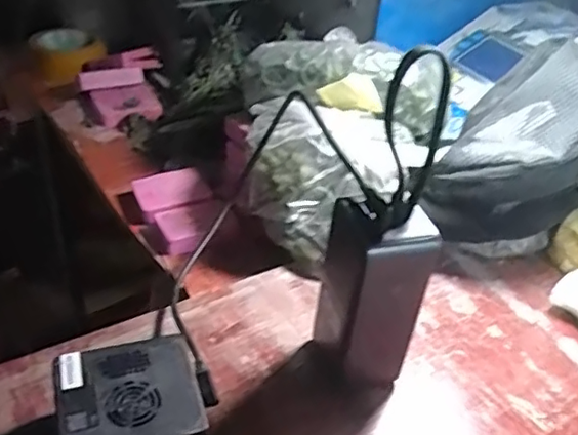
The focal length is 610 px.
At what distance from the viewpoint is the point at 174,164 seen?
0.643 meters

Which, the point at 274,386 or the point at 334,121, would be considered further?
the point at 334,121

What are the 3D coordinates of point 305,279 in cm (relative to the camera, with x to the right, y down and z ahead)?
(1.4, 5.1, 50.7)

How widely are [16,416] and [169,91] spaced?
0.534 meters

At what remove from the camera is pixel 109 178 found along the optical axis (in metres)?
0.643

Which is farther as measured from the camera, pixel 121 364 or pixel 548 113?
pixel 548 113

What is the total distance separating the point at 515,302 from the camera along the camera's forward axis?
502 millimetres

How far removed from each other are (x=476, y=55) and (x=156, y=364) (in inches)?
21.31

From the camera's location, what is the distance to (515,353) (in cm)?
46.0

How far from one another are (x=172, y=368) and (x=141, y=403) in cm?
2.6

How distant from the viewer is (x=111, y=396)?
1.112 ft

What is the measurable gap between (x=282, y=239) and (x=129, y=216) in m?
0.185

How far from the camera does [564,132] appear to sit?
48.5 cm

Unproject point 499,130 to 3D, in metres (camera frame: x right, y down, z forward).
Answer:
(0.179, -0.074, 0.522)

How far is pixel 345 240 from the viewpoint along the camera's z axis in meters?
0.371

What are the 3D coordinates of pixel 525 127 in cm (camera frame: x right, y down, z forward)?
(20.1, -7.6, 52.3)

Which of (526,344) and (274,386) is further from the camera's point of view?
(526,344)

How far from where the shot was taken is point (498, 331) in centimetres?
47.4

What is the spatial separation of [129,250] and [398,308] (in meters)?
0.962

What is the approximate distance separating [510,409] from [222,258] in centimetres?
27.2

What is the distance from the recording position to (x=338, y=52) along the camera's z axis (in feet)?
1.770

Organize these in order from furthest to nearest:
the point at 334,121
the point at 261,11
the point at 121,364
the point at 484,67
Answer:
the point at 261,11 > the point at 484,67 > the point at 334,121 > the point at 121,364

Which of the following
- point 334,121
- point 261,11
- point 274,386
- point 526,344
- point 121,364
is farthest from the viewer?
point 261,11
